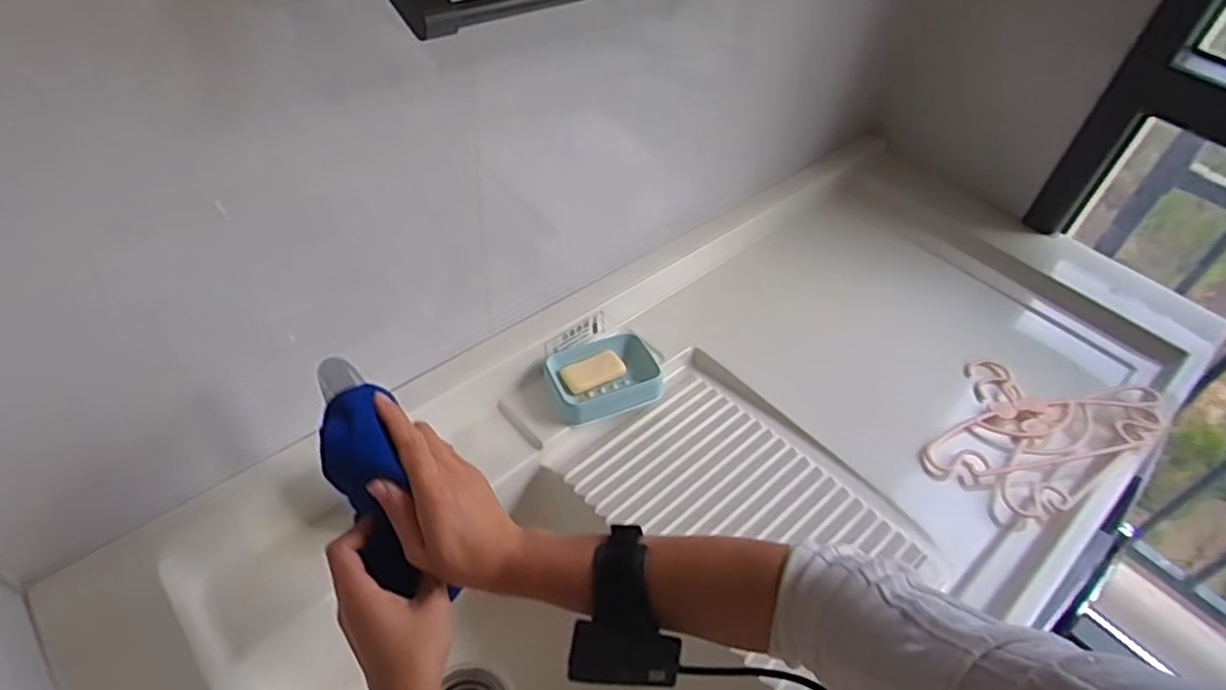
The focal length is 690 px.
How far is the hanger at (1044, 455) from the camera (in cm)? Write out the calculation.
Edge pixels: (924, 446), (1152, 446)
Real span ≈ 27.1 cm
Apparent span = 1152 − 924 = 228 px
Distance from the camera = focal length × real span / apparent span = 690 × 27.1 / 228 = 82.0 cm
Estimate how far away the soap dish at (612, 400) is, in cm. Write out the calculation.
Edge pixels: (549, 394), (658, 361)
Real span ≈ 13.1 cm
Apparent span = √((658 − 549)² + (394 − 361)²) = 114 px
Distance from the camera = focal length × real span / apparent span = 690 × 13.1 / 114 = 79.3 cm
